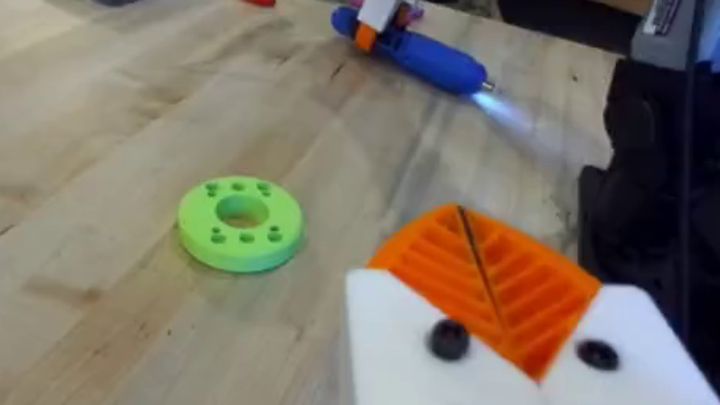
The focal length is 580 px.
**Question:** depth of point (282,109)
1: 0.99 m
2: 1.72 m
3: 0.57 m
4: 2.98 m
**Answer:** 3: 0.57 m

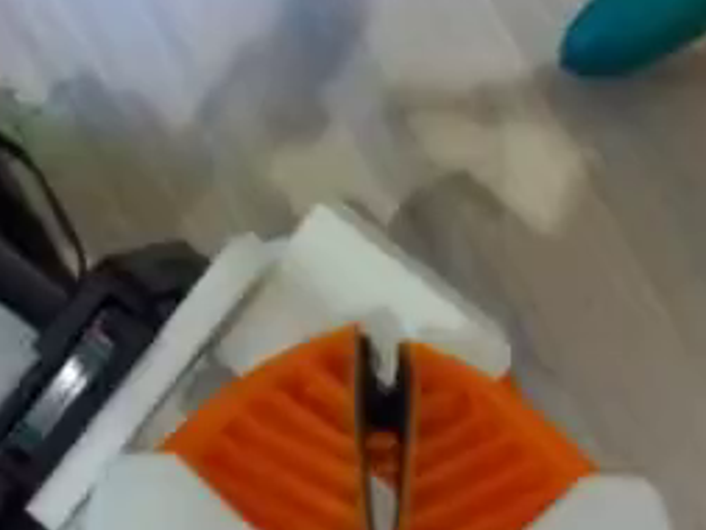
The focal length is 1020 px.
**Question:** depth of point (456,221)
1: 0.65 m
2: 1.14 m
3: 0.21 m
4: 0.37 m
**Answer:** 4: 0.37 m

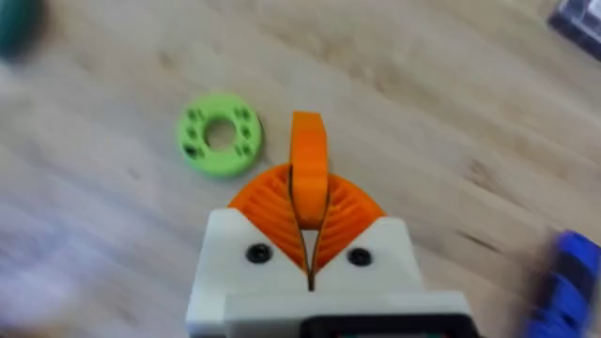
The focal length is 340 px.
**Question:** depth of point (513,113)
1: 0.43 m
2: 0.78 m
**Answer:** 1: 0.43 m

